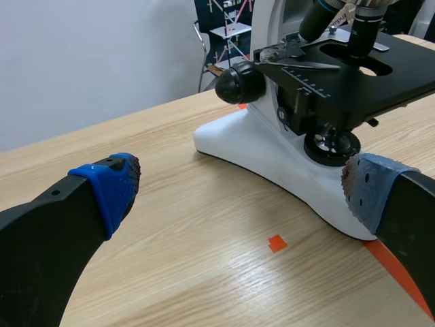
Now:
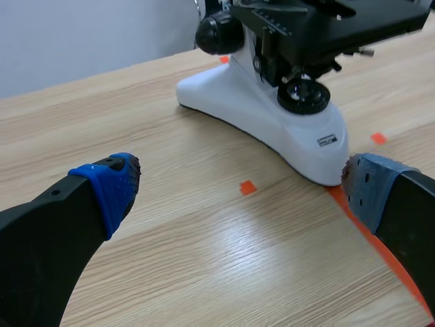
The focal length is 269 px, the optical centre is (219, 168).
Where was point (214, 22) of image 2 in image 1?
[235, 73]
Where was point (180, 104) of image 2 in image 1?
[198, 151]
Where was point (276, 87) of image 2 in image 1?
[302, 136]
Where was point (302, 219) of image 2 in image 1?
[341, 280]
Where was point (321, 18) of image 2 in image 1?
[356, 76]
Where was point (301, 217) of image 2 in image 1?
[339, 278]
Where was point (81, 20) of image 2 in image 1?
[92, 60]
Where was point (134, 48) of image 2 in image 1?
[142, 83]
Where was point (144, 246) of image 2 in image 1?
[170, 316]
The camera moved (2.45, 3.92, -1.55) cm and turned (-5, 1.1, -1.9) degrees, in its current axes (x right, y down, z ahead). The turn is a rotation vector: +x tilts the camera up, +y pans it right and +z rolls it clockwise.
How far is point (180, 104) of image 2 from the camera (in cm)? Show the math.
Same point in image 1: (198, 151)
Lens distortion: small
With the camera's turn undone = (198, 151) rotated by (5, -1.1, 1.9) degrees = (194, 126)
Parallax in y = 126 - 104 = 22 px
Pixels from centre = 126 - 168 = -42 px
Depth = (focal length * move down - pixels from centre * move ahead) / parallax = (269 * 3.92 - (-42) * (-1.55)) / 22 = (1054.48 - 65.1) / 22 = 989.38 / 22 = 45.0 cm
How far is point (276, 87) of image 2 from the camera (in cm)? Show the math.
Same point in image 1: (302, 136)
Lens distortion: small
With the camera's turn undone = (302, 136) rotated by (5, -1.1, 1.9) degrees = (299, 115)
Parallax in y = 115 - 87 = 28 px
Pixels from centre = 115 - 168 = -53 px
Depth = (focal length * move down - pixels from centre * move ahead) / parallax = (269 * 3.92 - (-53) * (-1.55)) / 28 = (1054.48 - 82.15) / 28 = 972.33 / 28 = 34.7 cm
